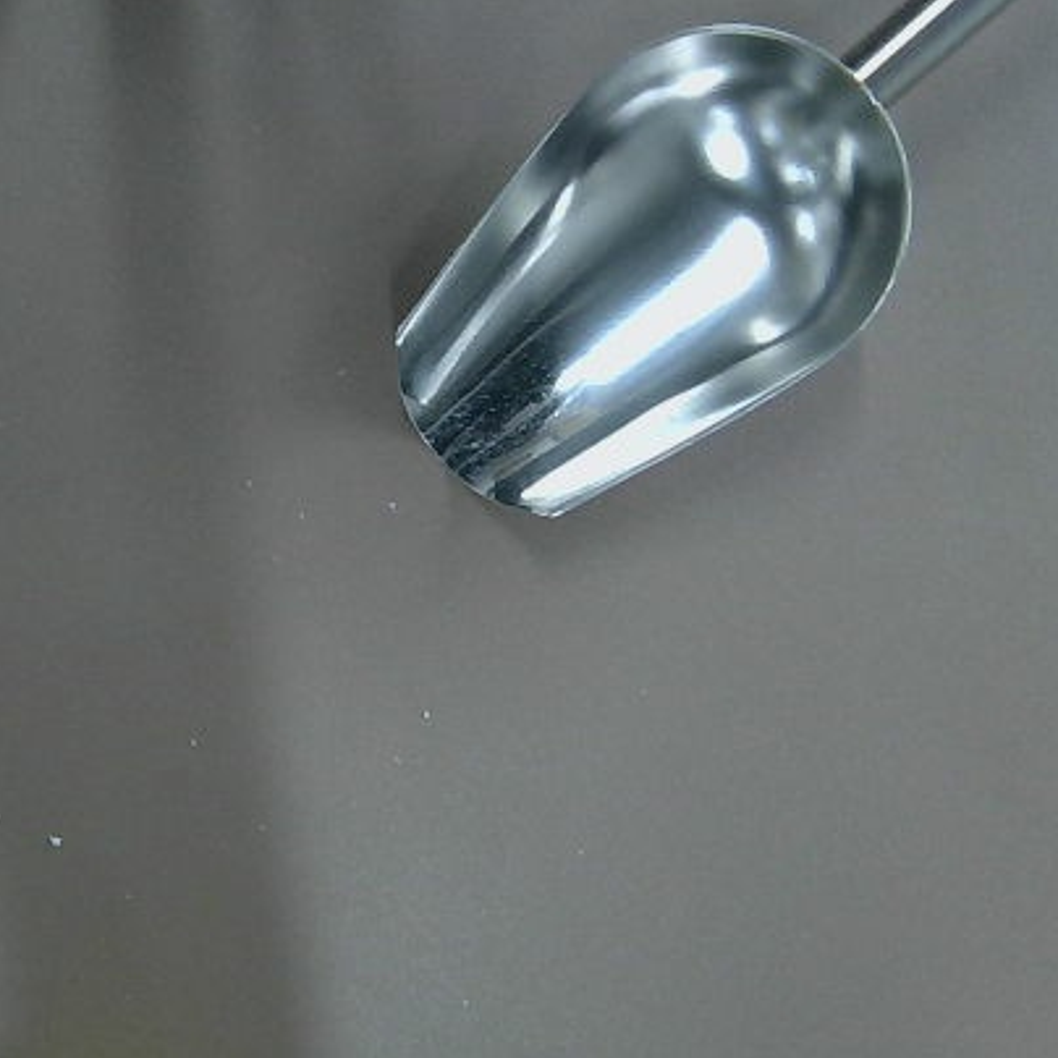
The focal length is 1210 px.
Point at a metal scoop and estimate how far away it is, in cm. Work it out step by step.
Location: (658, 265)
Edge pixels: (675, 37), (903, 250)
Size in pixels = sqrt((903 - 675)**2 + (250 - 37)**2) = 312 px
Real size ~ 8.3 cm
Depth = focal length * real size / size in pixels = 1210 * 8.3 / 312 = 32.2 cm
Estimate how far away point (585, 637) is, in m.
0.361
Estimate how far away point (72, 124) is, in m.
0.366
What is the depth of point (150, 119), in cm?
36.5
